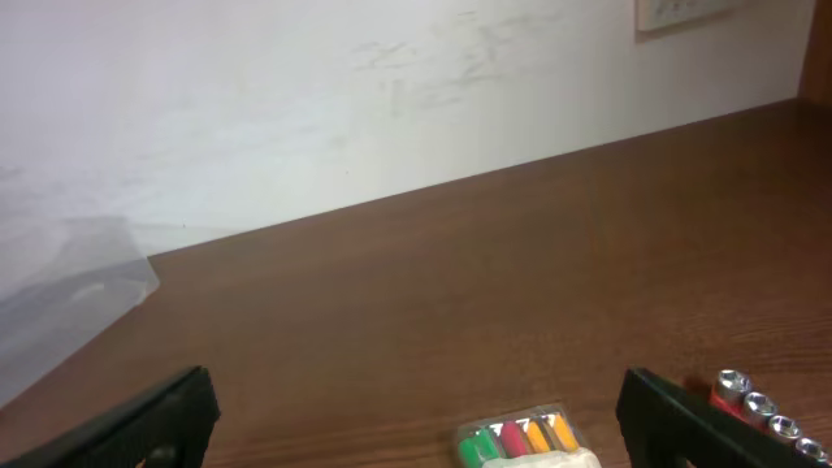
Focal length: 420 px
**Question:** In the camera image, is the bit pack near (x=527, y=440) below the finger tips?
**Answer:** yes

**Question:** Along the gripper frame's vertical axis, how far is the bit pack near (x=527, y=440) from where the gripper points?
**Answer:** down 5.2 inches

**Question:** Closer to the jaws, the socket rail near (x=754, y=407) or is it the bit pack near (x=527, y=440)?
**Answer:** the bit pack

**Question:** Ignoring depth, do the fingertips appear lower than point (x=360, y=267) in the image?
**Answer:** yes

